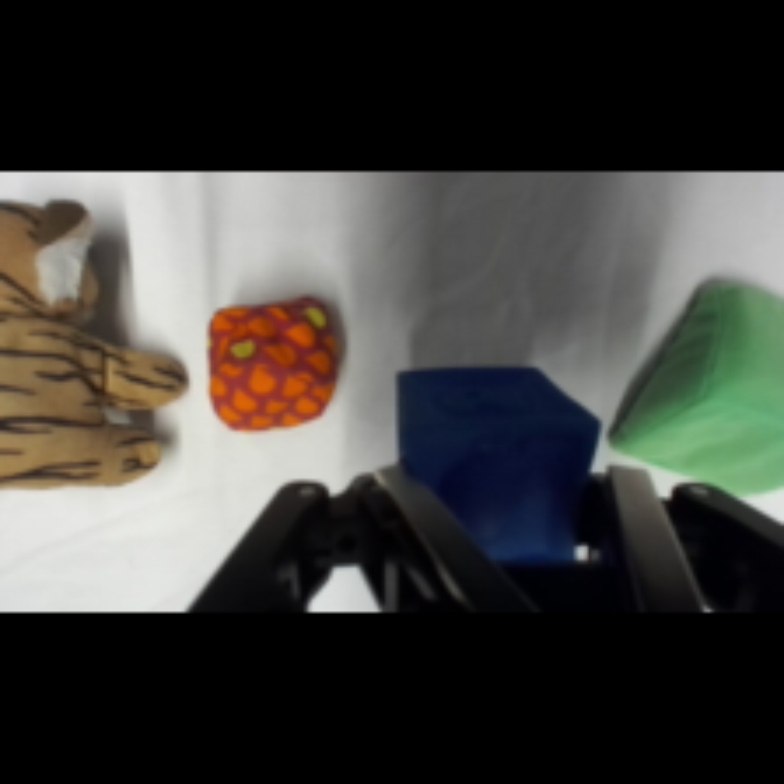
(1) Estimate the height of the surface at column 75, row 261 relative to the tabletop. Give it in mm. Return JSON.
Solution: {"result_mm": 37}
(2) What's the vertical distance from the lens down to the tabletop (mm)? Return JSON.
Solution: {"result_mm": 222}
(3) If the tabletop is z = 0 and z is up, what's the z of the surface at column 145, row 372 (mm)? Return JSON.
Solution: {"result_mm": 20}
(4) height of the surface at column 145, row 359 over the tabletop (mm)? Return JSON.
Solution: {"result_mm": 17}
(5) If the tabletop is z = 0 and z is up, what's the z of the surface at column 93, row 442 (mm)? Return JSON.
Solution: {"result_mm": 47}
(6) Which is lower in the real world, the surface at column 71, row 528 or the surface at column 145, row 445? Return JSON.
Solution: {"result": "surface at column 71, row 528"}
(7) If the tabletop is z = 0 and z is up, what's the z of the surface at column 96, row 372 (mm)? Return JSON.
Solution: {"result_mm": 36}
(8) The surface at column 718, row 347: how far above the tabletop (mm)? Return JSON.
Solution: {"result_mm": 33}
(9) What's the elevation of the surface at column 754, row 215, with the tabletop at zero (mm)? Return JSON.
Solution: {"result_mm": 0}
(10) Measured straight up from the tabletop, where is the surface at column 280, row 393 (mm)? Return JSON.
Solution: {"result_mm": 50}
